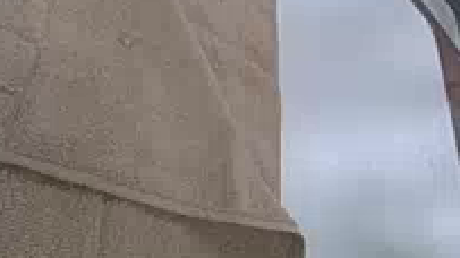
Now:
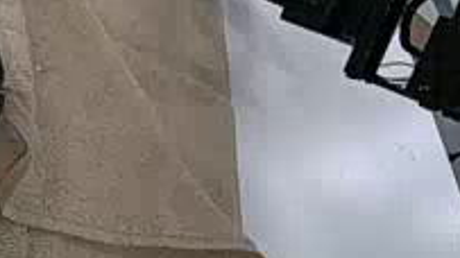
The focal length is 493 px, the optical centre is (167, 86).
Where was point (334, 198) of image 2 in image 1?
[361, 196]
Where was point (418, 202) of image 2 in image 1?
[432, 211]
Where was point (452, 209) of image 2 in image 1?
out of view
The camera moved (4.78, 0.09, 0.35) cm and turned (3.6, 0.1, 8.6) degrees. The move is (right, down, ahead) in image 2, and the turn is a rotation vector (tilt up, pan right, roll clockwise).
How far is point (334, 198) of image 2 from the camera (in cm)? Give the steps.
In image 1: (361, 196)
Lens distortion: small
With the camera's turn undone = (361, 196) rotated by (-3.6, -0.1, -8.6) degrees = (380, 198)
Parallax in x = 380 - 334 = 46 px
Pixels from centre = 380 - 167 = 213 px
Depth = (focal length × move right - pixels from centre × move ahead) / parallax = (493 × 4.78 - 213 × 0.35) / 46 = (2356.54 - 74.55) / 46 = 2281.99 / 46 = 49.6 cm
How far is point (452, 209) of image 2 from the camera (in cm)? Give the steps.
In image 1: out of view, so can't triangulate
Depth by eye ≈ 68.2 cm
